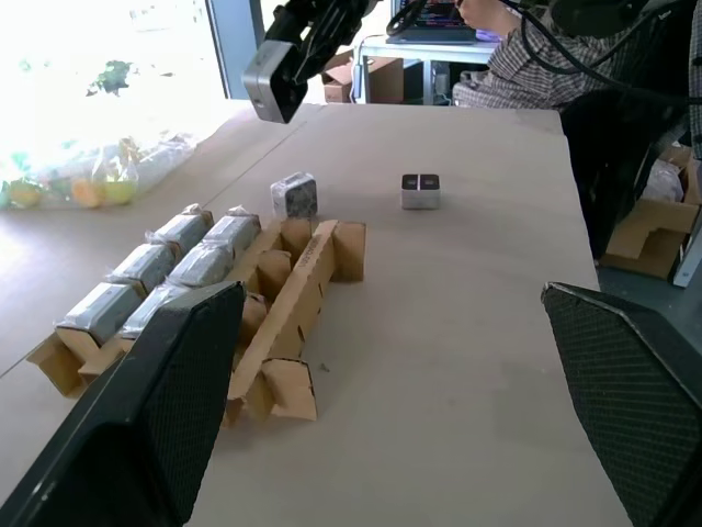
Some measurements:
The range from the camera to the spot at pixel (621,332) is 7.3 cm.
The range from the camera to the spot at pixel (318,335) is 28.9 cm.
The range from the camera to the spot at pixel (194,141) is 57.3 cm.
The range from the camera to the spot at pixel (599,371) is 8.0 cm.
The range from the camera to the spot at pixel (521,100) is 88.8 cm.
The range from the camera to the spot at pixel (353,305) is 31.1 cm.
